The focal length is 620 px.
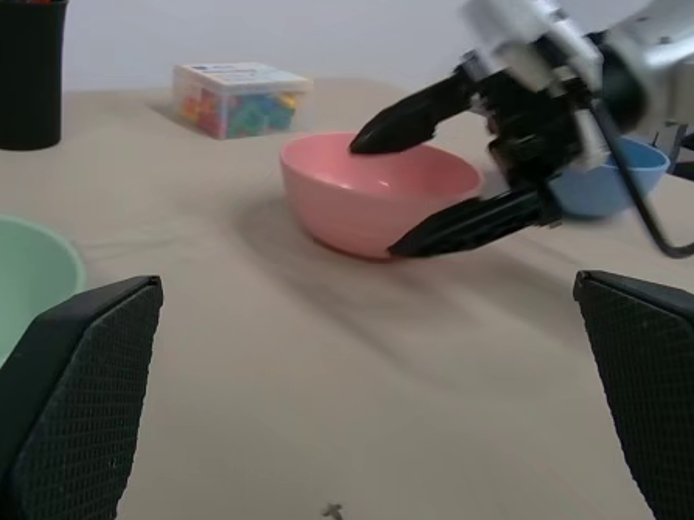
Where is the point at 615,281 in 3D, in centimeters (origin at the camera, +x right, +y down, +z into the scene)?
(4.0, 0.3, 9.5)

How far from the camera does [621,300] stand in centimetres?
9.2

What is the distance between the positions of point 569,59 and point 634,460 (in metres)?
0.208

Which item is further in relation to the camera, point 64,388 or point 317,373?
point 317,373

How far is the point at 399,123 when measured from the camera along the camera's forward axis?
1.256ft

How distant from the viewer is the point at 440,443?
0.835 ft

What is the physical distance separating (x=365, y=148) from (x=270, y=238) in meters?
0.086

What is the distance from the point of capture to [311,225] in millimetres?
390

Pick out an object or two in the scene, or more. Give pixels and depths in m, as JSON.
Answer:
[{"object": "pink bowl", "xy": [337, 202], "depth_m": 0.359}]

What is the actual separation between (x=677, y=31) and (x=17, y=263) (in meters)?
0.343

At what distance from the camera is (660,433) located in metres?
0.082

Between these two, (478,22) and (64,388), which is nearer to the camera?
(64,388)

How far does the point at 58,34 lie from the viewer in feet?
1.563

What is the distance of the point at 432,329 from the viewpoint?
331 mm

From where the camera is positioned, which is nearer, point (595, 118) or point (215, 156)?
point (595, 118)

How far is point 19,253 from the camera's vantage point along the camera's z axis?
0.894 feet

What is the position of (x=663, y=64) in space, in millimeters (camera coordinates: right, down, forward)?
(160, -99, 313)

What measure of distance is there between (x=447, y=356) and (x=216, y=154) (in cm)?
33.7
